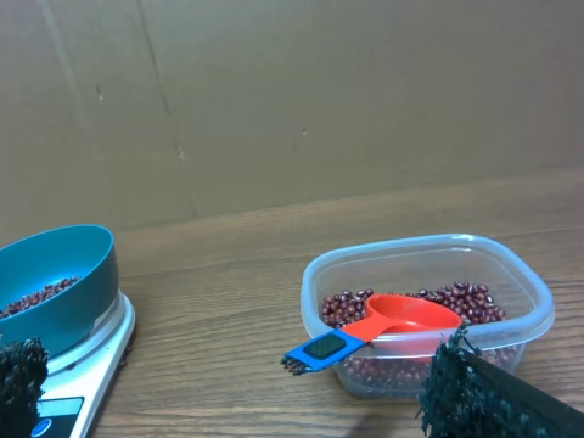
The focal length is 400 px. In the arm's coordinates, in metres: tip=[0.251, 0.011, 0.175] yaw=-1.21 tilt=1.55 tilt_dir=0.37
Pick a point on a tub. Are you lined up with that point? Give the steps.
Tub: at (377, 375)
Going straight down, the gripper lands: below the image
Error right in the image ≈ 0.063 m
Error up in the image ≈ 0.125 m
Image right, in the arm's axes = (cos(yaw), sin(yaw)) = (cos(-1.21), sin(-1.21)) = (0.353, -0.936)
Image up, in the arm's axes = (-sin(yaw), cos(yaw)) = (0.936, 0.353)
Move = error right × image right + error up × image up = 0.063 × (0.353, -0.936) + 0.125 × (0.936, 0.353) = (0.139, -0.015) m
Target = tip + move = (0.251, 0.011) + (0.139, -0.015) = (0.390, -0.004) m
Distance to move = √(0.139² + (-0.015)²) = 0.140 m
Lined up (within 0.02 m)? 0.140 ≥ 0.02, so no
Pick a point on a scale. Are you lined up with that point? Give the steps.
Scale: at (91, 364)
Going straight down, the gripper lands: below the image
Error right in the image ≈ -0.171 m
Error up in the image ≈ 0.190 m
Image right, in the arm's axes = (cos(yaw), sin(yaw)) = (cos(-1.21), sin(-1.21)) = (0.353, -0.936)
Image up, in the arm's axes = (-sin(yaw), cos(yaw)) = (0.936, 0.353)
Move = error right × image right + error up × image up = -0.171 × (0.353, -0.936) + 0.190 × (0.936, 0.353) = (0.117, 0.227) m
Target = tip + move = (0.251, 0.011) + (0.117, 0.227) = (0.368, 0.238) m
Distance to move = √(0.117² + 0.227²) = 0.255 m
Lined up (within 0.02 m)? 0.255 ≥ 0.02, so no
